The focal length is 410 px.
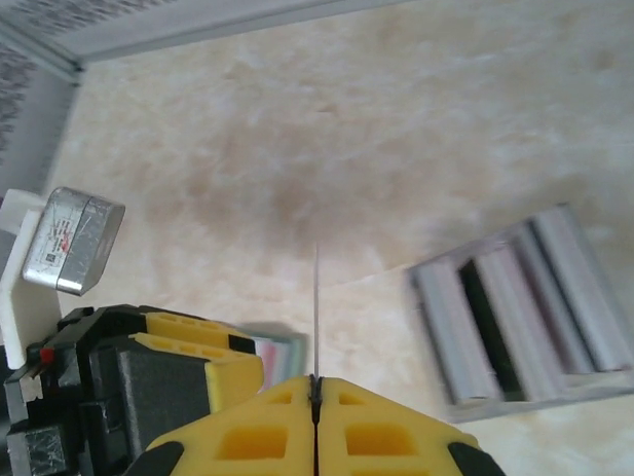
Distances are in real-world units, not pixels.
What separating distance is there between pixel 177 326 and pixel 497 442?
0.22 m

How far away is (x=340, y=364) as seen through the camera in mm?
337

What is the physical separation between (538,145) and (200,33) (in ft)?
1.50

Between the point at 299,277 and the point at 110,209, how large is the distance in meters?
0.22

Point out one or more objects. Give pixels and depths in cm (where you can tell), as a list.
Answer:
- clear rack [526,314]
- card holder [280,355]: 34.9 cm

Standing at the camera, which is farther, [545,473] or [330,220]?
[330,220]

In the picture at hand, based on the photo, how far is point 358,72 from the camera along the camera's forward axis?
40.3 cm

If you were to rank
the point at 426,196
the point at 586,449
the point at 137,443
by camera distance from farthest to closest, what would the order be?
1. the point at 426,196
2. the point at 586,449
3. the point at 137,443

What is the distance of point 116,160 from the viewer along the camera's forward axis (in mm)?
573

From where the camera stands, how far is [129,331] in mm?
212

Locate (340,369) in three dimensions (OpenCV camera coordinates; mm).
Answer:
(20, 110, 336)

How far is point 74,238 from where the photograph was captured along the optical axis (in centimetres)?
16.6

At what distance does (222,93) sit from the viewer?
0.49 metres

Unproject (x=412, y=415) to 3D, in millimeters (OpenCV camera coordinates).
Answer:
(17, 31, 71)

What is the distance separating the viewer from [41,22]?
0.65m

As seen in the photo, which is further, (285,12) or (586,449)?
(285,12)

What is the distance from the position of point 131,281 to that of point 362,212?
1.015 feet

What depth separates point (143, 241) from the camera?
50.1 cm
